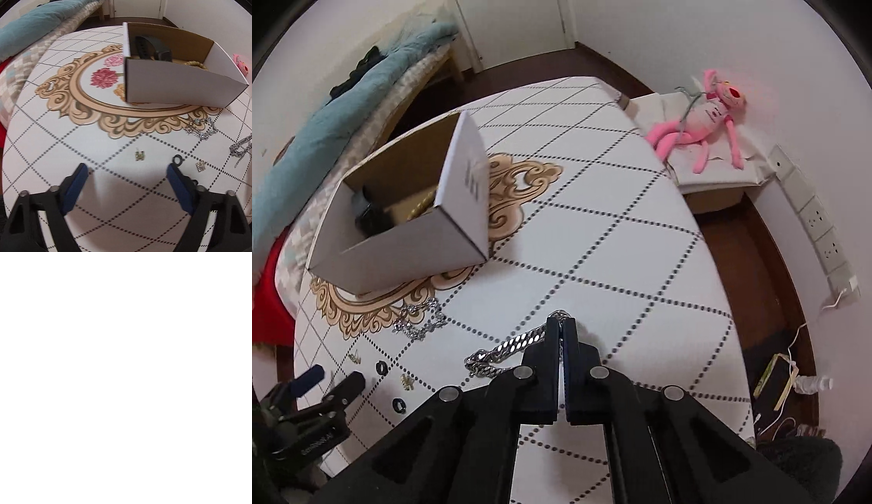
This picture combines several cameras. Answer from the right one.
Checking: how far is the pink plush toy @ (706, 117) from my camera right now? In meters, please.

The camera is 0.475 meters from the pink plush toy @ (706, 117).

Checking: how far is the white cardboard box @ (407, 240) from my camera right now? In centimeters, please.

Somewhere near 13.4 centimeters.

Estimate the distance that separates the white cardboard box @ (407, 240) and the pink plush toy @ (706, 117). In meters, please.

It comes to 0.719 meters.

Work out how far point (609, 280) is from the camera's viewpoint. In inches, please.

Close to 6.2 inches.

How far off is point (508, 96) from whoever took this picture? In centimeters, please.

The depth is 29.9 centimeters.

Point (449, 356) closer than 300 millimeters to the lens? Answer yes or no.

yes

